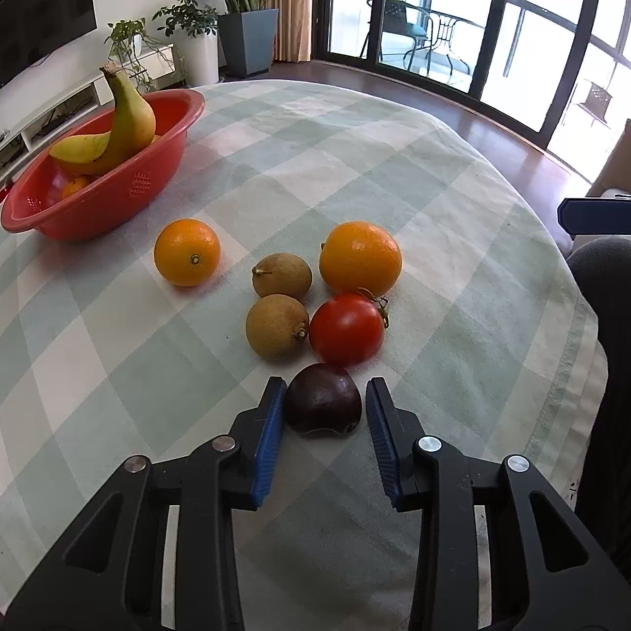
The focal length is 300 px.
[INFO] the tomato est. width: 3.3 cm
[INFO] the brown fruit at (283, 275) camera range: 13.8 cm
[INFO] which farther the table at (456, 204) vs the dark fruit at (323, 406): the table
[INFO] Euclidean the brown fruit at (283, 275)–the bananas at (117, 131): 14.7 cm
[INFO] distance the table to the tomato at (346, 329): 15.6 cm
